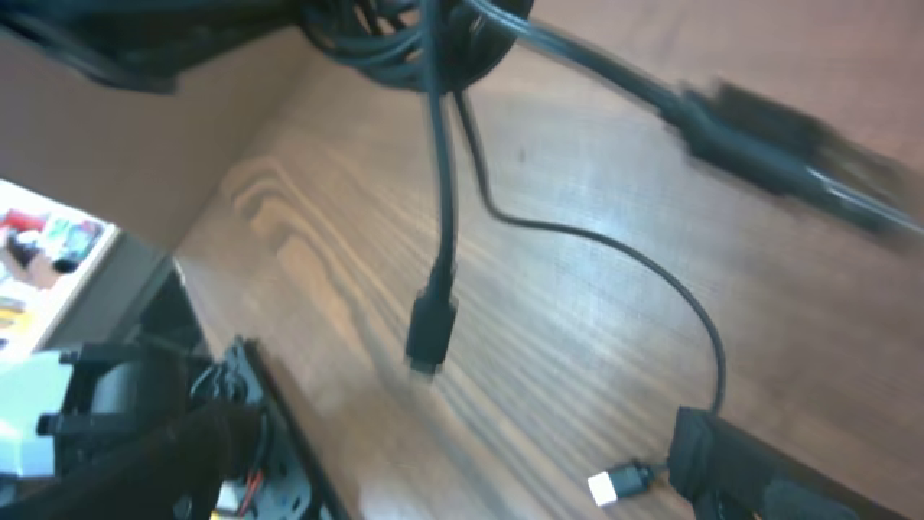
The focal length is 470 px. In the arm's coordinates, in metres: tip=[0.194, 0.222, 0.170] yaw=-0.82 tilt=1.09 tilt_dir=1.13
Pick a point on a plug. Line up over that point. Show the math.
Plug: pixel (621, 483)
Going straight down, the gripper lands at: (677, 493)
Gap right in the picture ≈ -0.023 m
Gap up in the picture ≈ 0.004 m
Picture right, in the arm's axes = (cos(yaw), sin(yaw)) = (cos(-0.82), sin(-0.82)) = (0.682, -0.731)
Picture up, in the arm's axes = (-sin(yaw), cos(yaw)) = (0.731, 0.682)
Move = gap right × picture right + gap up × picture up = -0.023 × (0.682, -0.731) + 0.004 × (0.731, 0.682) = (-0.013, 0.020) m
New position = tip + move = (0.194, 0.222) + (-0.013, 0.020) = (0.181, 0.242) m
Length of the move = √((-0.013)² + 0.020²) = 0.024 m
Lined up already (within 0.02 m)? 0.024 ≥ 0.02, so no
